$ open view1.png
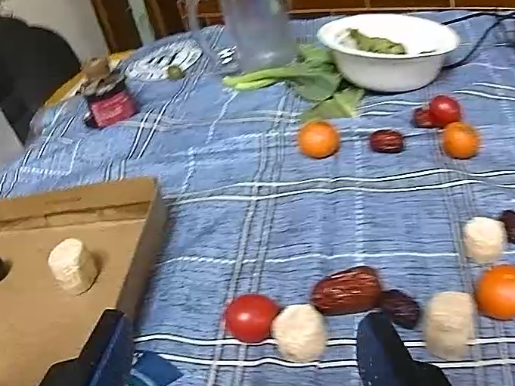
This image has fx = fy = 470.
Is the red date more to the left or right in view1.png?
right
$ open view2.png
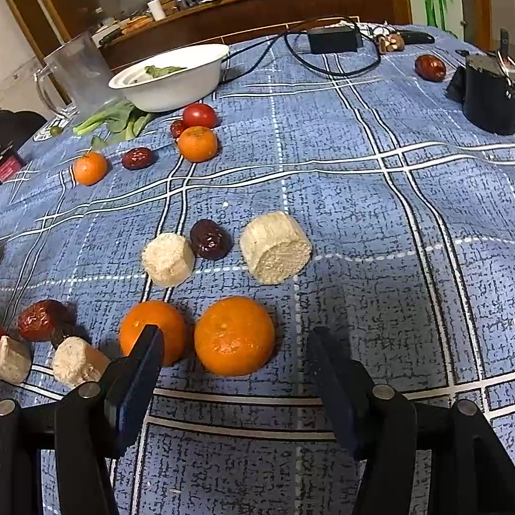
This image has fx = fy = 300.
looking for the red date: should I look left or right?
left
